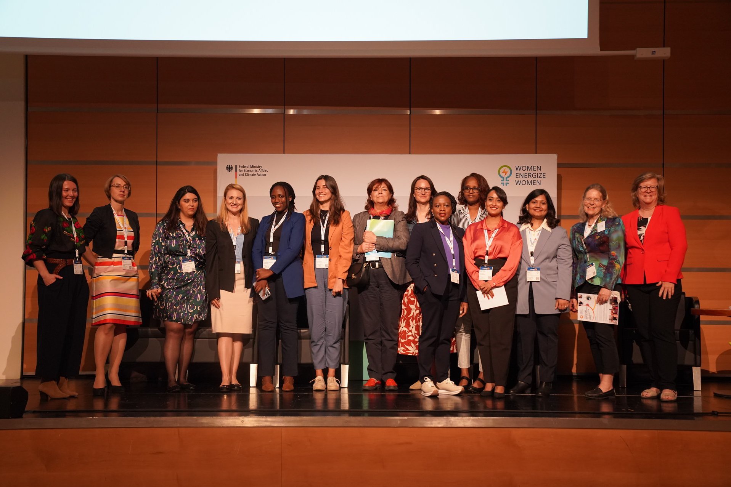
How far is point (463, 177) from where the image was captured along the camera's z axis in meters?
5.32

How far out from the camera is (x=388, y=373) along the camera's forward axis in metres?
4.30

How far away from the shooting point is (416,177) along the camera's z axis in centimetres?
480

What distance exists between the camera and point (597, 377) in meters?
5.24

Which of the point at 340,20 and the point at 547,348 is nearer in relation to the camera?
the point at 547,348

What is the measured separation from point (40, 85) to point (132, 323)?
2.84m

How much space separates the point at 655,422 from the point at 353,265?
7.09 ft

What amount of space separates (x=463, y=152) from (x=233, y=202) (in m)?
2.40

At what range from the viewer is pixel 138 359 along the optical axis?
191 inches

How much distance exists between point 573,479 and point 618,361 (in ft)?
4.12

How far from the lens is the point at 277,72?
563 centimetres

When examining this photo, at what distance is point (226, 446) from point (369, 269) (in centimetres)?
162

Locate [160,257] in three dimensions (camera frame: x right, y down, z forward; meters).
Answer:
(-1.49, 0.10, 4.23)

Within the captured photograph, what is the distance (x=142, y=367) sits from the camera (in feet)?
16.0

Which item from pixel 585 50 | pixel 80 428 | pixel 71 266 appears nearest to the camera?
pixel 80 428

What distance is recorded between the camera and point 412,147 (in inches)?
221

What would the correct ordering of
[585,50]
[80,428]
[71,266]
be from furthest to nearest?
1. [585,50]
2. [71,266]
3. [80,428]

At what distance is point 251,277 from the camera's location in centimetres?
436

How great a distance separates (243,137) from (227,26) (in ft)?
3.60

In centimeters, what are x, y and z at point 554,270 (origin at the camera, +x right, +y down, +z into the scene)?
(132, 19, 406)

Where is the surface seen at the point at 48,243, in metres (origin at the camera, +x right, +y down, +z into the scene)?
(-2.10, 0.00, 3.86)

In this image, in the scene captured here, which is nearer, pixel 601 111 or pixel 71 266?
pixel 71 266

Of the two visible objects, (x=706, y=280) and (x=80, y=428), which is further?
(x=706, y=280)
